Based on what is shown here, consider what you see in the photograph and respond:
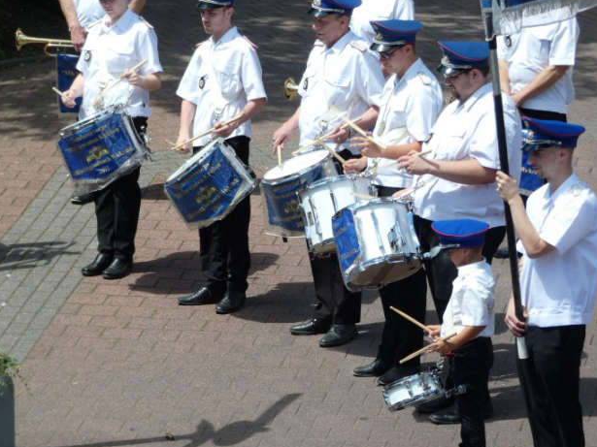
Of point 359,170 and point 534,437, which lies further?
point 359,170

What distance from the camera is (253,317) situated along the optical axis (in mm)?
14637

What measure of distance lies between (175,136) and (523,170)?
22.2 ft

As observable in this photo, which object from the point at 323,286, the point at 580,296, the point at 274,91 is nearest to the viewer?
the point at 580,296

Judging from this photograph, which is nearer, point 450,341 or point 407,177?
point 450,341

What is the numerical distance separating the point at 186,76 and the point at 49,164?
200 inches

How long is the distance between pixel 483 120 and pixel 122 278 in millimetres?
4986

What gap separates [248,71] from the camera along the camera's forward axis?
14.3 metres

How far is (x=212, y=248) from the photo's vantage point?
14893mm

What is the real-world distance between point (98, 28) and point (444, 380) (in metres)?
3.95

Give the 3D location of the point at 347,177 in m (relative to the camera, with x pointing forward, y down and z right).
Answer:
(12.53, -0.24, 0.26)

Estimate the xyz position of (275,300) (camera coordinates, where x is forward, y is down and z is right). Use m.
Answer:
(15.17, 0.50, -0.15)

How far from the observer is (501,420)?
39.6 feet

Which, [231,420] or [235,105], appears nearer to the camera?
[231,420]

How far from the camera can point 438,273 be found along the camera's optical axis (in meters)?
12.0

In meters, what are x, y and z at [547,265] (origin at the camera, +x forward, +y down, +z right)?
(9.88, 0.18, 1.05)

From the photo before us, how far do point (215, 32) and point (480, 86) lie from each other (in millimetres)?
3230

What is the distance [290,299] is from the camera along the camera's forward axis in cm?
1518

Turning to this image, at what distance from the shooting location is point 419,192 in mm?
12129

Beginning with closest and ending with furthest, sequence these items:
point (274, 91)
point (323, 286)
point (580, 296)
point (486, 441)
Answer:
point (580, 296) → point (486, 441) → point (323, 286) → point (274, 91)

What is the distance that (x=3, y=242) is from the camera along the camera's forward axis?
662 inches

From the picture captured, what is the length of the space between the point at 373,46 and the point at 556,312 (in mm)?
3082

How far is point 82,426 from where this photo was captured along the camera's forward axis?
12.0m
